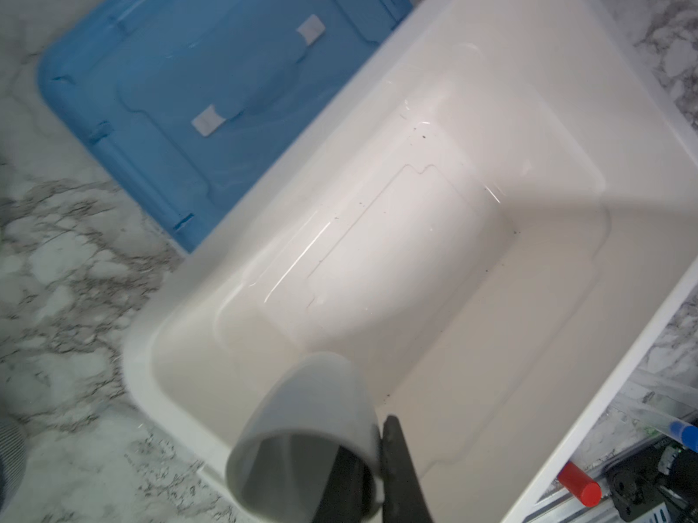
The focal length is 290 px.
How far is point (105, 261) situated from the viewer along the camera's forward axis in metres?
0.305

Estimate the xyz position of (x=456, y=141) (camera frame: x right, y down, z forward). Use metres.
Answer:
(0.125, -0.129, 0.334)

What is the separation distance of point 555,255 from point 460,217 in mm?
104

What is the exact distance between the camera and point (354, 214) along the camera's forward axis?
0.328 m

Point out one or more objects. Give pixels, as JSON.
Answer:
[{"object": "white ceramic dish", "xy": [312, 430]}]

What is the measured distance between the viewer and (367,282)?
0.331 metres

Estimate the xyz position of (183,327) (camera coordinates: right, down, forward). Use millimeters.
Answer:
(-90, 34, 164)

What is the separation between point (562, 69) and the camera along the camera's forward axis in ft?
0.643

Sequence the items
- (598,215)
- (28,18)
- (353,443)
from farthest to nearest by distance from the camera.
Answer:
(28,18)
(598,215)
(353,443)

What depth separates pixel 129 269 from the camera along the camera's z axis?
0.307 metres

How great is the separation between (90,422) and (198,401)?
0.813ft

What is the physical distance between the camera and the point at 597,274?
22.8 cm

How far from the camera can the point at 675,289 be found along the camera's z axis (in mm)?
176

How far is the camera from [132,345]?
14.6 centimetres

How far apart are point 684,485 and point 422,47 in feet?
1.873

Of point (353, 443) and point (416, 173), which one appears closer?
point (353, 443)

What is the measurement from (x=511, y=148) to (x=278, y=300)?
279 millimetres
